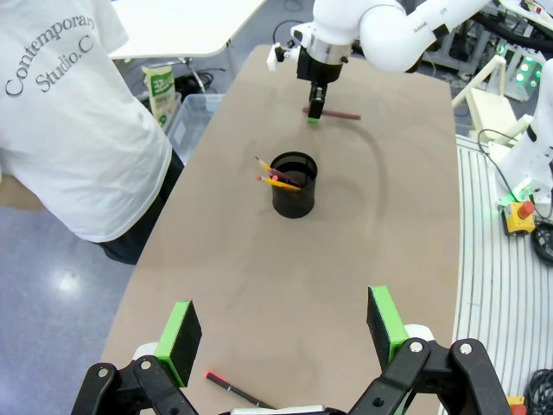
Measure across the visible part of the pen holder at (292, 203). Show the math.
Actual size ≈ 12.2 cm
Edge pixels: (294, 152), (294, 218)
Size in the image = 218 - 152 = 66 px
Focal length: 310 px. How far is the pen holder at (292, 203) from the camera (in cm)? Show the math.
Distance = focal length · actual size / size in the image = 310 · 12.2 / 66 = 57.3 cm
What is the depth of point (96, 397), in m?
0.077
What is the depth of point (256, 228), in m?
0.591
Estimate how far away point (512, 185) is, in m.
0.719
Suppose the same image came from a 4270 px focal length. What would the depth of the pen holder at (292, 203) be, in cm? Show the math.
Distance = focal length · actual size / size in the image = 4270 · 12.2 / 66 = 789.3 cm
